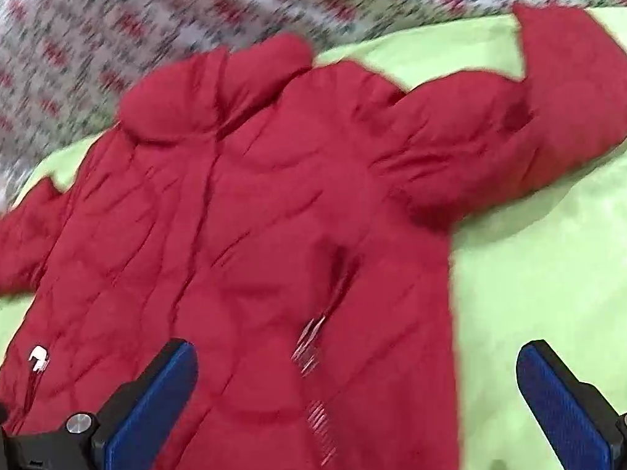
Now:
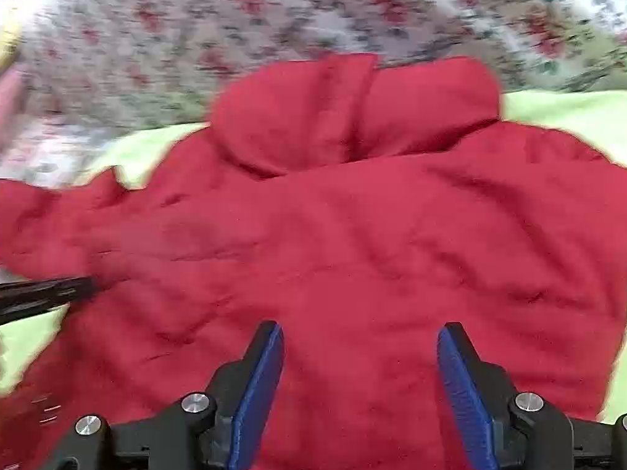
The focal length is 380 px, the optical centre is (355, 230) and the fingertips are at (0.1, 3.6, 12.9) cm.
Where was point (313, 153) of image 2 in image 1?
[195, 119]
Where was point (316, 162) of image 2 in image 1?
[199, 125]
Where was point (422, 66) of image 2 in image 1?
[256, 46]
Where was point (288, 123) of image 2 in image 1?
[175, 103]
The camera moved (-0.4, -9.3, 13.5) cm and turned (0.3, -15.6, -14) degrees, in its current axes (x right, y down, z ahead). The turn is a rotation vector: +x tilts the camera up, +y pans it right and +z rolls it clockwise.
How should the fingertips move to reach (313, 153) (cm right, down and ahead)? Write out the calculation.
Match in image 1: (195, 119)
Lens distortion: too large to triangulate
Depth ≈ 29.8 cm
Right of the camera ≈ -3.4 cm
Down from the camera ≈ -6.2 cm
From the fingertips = (right, down, depth) - fingertips = (-3.4, -6.2, 29.8) - (0.1, 3.6, 12.9) = (-3.5, -9.8, 16.9) cm
Would the fingertips close on that exact spot? no
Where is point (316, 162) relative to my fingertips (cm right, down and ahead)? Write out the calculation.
Match in image 1: (199, 125)
Lens distortion: too large to triangulate
Depth ≈ 29.6 cm
Right of the camera = (x - centre x) × depth / focal length = (316 - 355) × 29.6 / 380 = -3.0 cm
Down from the camera = (y - centre y) × depth / focal length = (162 - 230) × 29.6 / 380 = -5.3 cm
From the fingertips = (right, down, depth) - fingertips = (-3.0, -5.3, 29.6) - (0.1, 3.6, 12.9) = (-3.1, -8.9, 16.7) cm
Would the fingertips close on that exact spot? no
